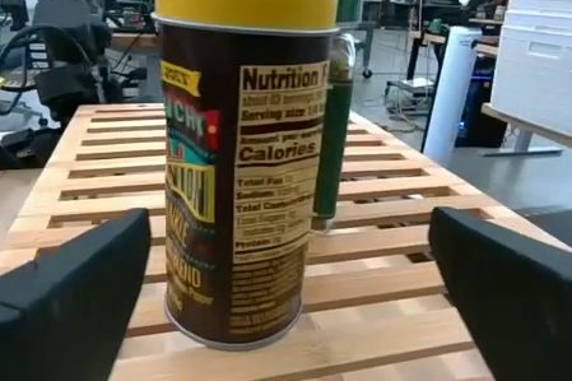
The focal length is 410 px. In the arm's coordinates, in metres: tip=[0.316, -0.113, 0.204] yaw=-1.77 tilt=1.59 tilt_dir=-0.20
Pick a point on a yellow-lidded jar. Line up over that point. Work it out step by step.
Yellow-lidded jar: at (249, 152)
Where the gripper would land: (293, 233)
Offset right in the picture ≈ -0.014 m
Offset up in the picture ≈ 0.001 m
Picture right, in the arm's axes = (cos(yaw), sin(yaw)) = (cos(-1.77), sin(-1.77)) = (-0.198, -0.980)
Picture up, in the arm's axes = (-sin(yaw), cos(yaw)) = (0.980, -0.198)
Move = offset right * picture right + offset up * picture up = -0.014 * (-0.198, -0.980) + 0.001 * (0.980, -0.198) = (0.004, 0.014) m
Goal = tip + move = (0.316, -0.113) + (0.004, 0.014) = (0.320, -0.099) m
Length of the move = sqrt(0.004^2 + 0.014^2) = 0.015 m
Lined up before moving (within 0.02 m)? 0.015 < 0.02, so yes
